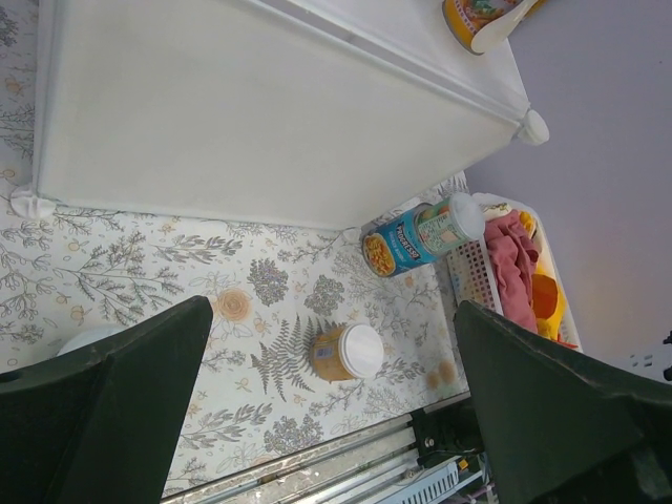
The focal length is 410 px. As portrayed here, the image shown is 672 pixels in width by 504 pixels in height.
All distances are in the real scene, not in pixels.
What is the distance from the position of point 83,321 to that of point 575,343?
81.2cm

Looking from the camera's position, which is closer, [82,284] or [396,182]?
[82,284]

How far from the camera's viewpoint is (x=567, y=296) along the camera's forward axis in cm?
83.0

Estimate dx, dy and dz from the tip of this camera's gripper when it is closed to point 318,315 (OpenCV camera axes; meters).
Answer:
(-0.023, 0.060, 0.410)

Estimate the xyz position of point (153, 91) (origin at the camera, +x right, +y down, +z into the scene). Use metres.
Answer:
(-0.124, -0.112, 0.272)

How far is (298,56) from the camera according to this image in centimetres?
26.4

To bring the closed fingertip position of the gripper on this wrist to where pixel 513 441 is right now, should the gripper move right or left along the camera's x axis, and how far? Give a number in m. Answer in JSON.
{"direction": "right", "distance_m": 0.048}

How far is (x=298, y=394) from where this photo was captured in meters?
0.503

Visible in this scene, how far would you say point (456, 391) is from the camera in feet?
2.242

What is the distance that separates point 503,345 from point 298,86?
0.811ft

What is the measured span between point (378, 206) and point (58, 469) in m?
0.503

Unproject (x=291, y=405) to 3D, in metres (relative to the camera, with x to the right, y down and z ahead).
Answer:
(-0.057, 0.179, 0.493)

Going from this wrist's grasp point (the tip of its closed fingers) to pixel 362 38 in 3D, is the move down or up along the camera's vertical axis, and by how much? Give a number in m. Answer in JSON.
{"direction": "up", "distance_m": 0.164}

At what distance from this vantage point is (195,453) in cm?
41.2

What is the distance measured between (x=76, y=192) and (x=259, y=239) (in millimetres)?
217

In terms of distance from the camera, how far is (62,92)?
0.848 feet

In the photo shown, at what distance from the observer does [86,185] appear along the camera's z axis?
1.223 ft

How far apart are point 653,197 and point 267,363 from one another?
725 millimetres

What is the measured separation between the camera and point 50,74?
0.804 ft

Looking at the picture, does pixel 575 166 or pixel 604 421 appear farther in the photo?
pixel 575 166

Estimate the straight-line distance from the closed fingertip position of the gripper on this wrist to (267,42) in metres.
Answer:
0.185

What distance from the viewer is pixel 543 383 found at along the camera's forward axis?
0.088m

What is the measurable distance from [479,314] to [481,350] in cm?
1.1

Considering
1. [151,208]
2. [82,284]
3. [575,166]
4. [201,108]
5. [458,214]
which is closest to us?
[201,108]

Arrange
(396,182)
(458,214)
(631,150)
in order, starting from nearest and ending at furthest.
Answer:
(396,182), (458,214), (631,150)

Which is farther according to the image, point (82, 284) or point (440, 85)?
point (82, 284)

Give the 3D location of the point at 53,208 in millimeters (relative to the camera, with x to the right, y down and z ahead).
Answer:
(-279, -48, 395)
